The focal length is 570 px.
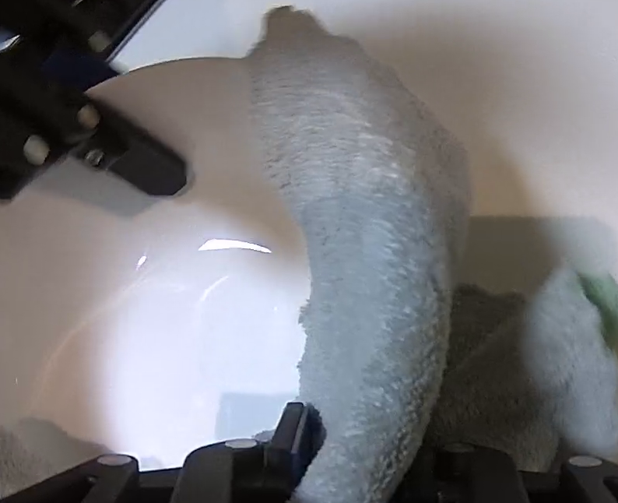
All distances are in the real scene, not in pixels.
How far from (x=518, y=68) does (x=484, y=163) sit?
0.186 ft

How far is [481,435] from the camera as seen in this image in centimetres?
14.6

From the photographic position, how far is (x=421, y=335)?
10.5 centimetres

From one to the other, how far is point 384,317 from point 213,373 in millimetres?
119

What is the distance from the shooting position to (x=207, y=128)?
0.192m

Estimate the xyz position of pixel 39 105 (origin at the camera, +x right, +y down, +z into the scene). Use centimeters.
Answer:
(-8.7, -4.7, 16.7)

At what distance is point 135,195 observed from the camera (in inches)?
8.06

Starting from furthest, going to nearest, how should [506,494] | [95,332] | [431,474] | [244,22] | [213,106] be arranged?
[244,22] > [95,332] > [213,106] > [431,474] > [506,494]

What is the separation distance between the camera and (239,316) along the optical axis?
0.216 metres

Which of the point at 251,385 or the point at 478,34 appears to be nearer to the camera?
the point at 251,385

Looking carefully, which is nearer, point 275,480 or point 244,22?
point 275,480

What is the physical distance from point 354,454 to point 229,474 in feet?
0.074

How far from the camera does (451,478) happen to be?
9.2 centimetres

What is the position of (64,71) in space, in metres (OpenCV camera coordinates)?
(-0.090, -0.066, 0.191)

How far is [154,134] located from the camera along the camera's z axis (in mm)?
194

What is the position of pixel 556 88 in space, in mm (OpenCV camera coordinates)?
(108, -73, 231)

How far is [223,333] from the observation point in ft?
0.708

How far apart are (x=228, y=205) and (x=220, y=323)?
0.147 ft

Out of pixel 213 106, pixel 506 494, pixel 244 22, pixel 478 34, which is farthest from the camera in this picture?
pixel 244 22

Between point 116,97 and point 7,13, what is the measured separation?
5.2 cm

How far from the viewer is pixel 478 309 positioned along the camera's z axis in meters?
0.189

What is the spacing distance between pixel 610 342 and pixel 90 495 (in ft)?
0.553

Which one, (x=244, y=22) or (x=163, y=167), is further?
(x=244, y=22)
